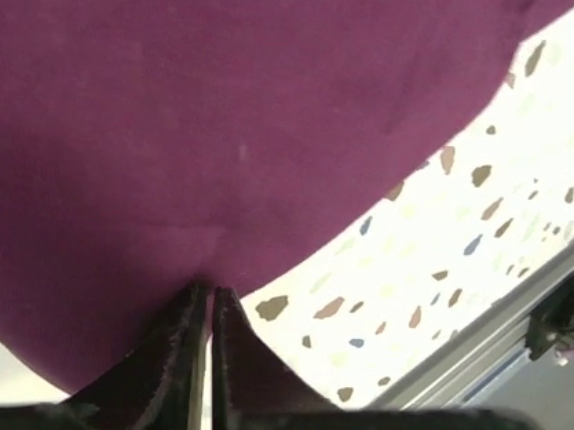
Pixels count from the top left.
lateral correction for the maroon cloth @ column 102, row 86 ... left
